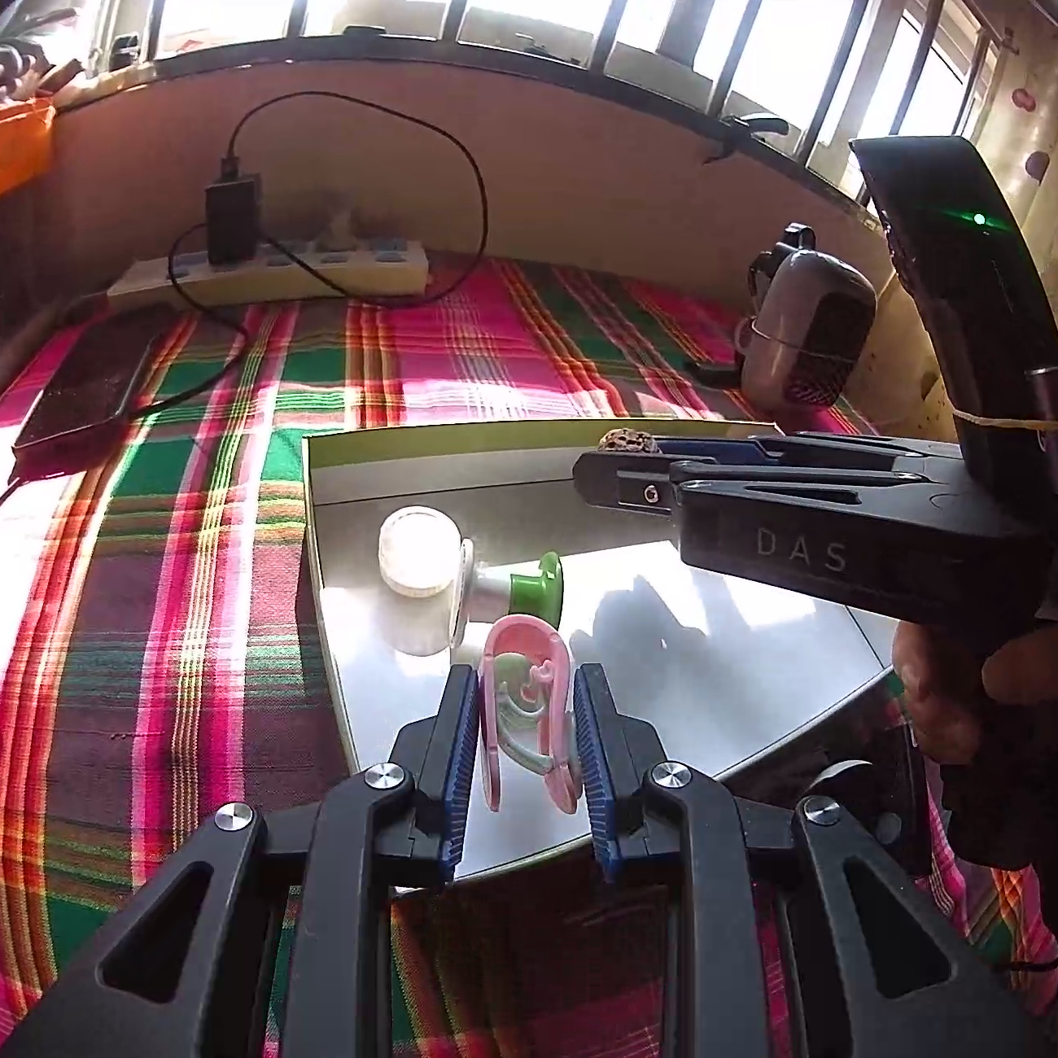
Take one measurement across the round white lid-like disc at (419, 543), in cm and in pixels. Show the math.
True size ≈ 3.1 cm
Edges: (419, 506), (419, 597)
Size in the image = 597 - 506 = 91 px
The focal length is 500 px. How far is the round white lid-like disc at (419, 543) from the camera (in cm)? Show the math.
Distance from the camera = focal length · true size / size in the image = 500 · 3.1 / 91 = 17.0 cm
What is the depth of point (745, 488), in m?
0.098
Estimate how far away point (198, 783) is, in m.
0.112
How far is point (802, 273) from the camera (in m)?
0.261
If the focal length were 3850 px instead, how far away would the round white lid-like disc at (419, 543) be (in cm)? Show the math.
Distance from the camera = focal length · true size / size in the image = 3850 · 3.1 / 91 = 131.2 cm
